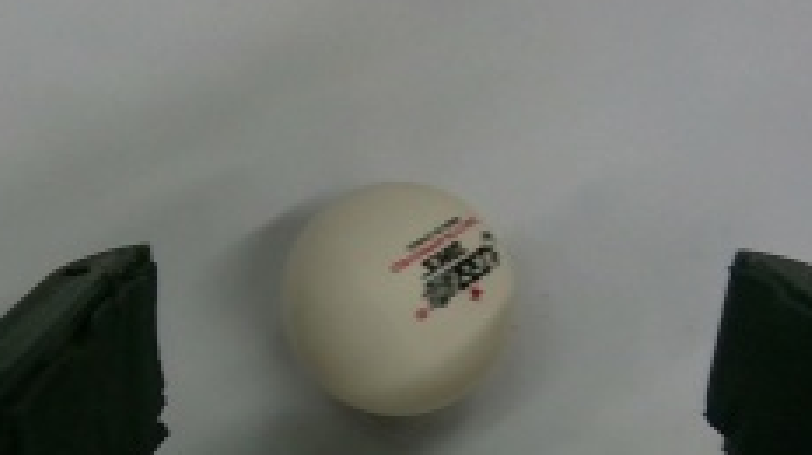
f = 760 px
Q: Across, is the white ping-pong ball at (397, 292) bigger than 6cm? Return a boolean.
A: false
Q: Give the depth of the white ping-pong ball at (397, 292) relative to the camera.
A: about 112mm
